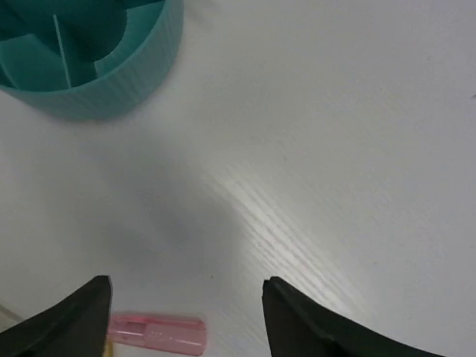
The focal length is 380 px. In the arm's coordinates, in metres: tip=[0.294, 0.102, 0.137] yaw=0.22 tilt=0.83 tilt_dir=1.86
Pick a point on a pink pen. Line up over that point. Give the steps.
Pink pen: at (180, 335)
Spot straight below the gripper: (202, 252)
Offset right in the image: about -0.018 m
Offset up in the image: about -0.066 m
Image right, in the arm's axes = (cos(yaw), sin(yaw)) = (cos(0.22), sin(0.22)) = (0.976, 0.218)
Image up, in the arm's axes = (-sin(yaw), cos(yaw)) = (-0.218, 0.976)
Move = offset right * image right + offset up * image up = -0.018 * (0.976, 0.218) + (-0.066) * (-0.218, 0.976) = (-0.003, -0.068) m
Target = tip + move = (0.294, 0.102) + (-0.003, -0.068) = (0.291, 0.034) m
Distance to move = sqrt((-0.003)^2 + (-0.068)^2) = 0.068 m
Lined up before moving (within 0.02 m)? 0.068 >= 0.02, so no
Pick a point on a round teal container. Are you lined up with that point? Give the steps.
Round teal container: at (79, 56)
Spot straight below the gripper: (202, 252)
Offset right in the image: about -0.074 m
Offset up in the image: about 0.129 m
Image right, in the arm's axes = (cos(yaw), sin(yaw)) = (cos(0.22), sin(0.22)) = (0.976, 0.218)
Image up, in the arm's axes = (-sin(yaw), cos(yaw)) = (-0.218, 0.976)
Move = offset right * image right + offset up * image up = -0.074 * (0.976, 0.218) + 0.129 * (-0.218, 0.976) = (-0.100, 0.110) m
Target = tip + move = (0.294, 0.102) + (-0.100, 0.110) = (0.194, 0.212) m
Distance to move = sqrt((-0.100)^2 + 0.110^2) = 0.149 m
Lined up (within 0.02 m)? 0.149 >= 0.02, so no
